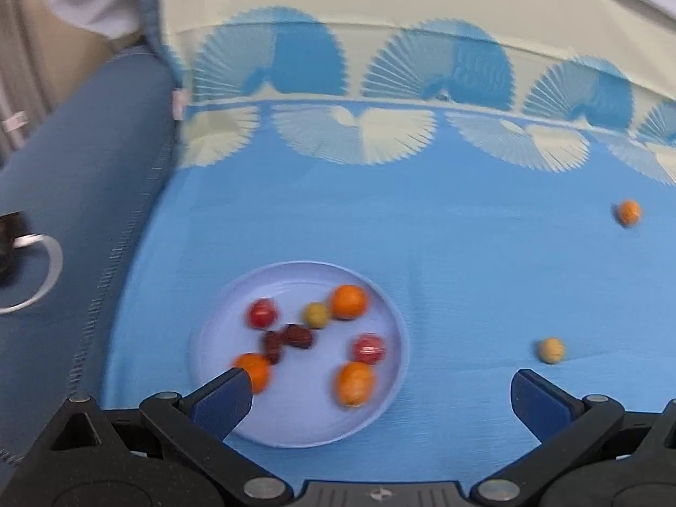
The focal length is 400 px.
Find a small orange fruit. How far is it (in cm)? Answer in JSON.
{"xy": [355, 380], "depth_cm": 32.8}
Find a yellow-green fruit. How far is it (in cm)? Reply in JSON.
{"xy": [316, 315], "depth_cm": 38.1}
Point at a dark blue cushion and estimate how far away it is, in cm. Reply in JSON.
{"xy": [88, 179], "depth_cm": 34.2}
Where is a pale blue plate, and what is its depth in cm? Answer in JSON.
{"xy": [299, 412], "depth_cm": 33.2}
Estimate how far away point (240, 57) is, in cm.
54.7
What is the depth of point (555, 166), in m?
0.60
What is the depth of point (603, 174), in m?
0.61
